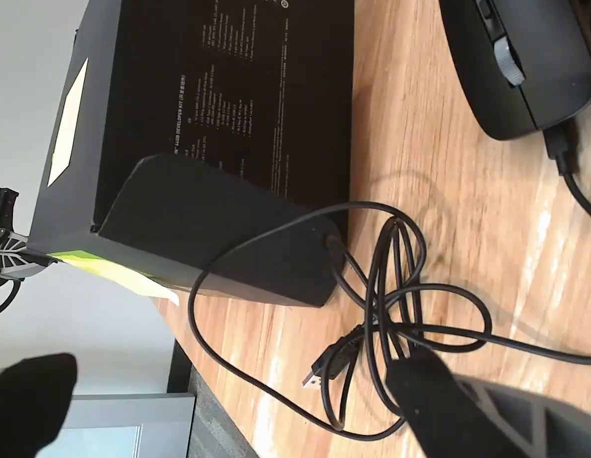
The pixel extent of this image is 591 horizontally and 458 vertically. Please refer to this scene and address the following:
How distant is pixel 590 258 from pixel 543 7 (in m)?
0.094

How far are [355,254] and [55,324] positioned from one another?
2028 millimetres

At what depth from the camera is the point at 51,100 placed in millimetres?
1852

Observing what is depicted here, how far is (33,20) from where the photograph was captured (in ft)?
5.823

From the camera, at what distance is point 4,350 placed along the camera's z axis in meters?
1.861

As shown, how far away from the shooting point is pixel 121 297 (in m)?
2.110

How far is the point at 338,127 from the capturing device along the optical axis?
304 mm

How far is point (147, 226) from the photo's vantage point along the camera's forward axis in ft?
0.747

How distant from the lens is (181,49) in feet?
0.808

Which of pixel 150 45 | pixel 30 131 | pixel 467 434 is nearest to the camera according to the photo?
pixel 467 434

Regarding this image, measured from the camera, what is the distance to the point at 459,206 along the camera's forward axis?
0.239m

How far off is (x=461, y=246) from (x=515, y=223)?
0.030m

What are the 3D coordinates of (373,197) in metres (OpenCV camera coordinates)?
(0.047, -0.020, 0.290)

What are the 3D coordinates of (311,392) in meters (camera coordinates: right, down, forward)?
(0.012, 0.107, 0.316)

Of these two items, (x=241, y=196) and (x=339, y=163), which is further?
(x=339, y=163)

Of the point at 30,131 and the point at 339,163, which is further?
the point at 30,131

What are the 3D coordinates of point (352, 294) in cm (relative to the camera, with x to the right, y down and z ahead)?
(3.2, 3.4, 26.1)

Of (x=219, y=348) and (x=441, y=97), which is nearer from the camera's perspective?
(x=441, y=97)

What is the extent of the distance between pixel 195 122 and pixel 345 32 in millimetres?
127

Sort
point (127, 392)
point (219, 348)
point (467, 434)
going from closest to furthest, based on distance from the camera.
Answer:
point (467, 434), point (219, 348), point (127, 392)

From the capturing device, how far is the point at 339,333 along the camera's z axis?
301mm

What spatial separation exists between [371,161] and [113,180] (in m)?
0.152

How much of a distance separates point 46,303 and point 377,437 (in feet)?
6.641
